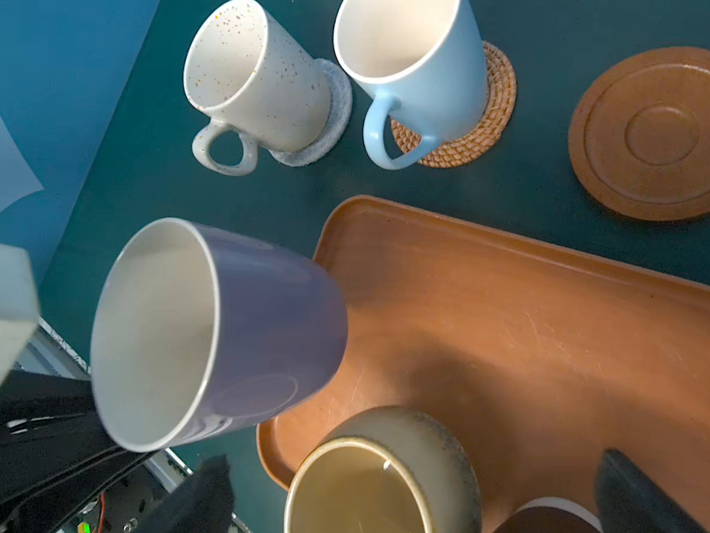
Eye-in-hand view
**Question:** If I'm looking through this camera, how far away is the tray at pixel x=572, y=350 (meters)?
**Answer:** 0.24 m

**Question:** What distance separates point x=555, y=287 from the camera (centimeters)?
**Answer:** 25 cm

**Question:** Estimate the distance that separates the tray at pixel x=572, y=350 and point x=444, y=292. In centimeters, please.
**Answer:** 9 cm

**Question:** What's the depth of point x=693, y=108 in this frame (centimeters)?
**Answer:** 22 cm

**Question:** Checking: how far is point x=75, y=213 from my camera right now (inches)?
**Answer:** 24 in

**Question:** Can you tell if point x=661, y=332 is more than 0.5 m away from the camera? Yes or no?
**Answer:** no

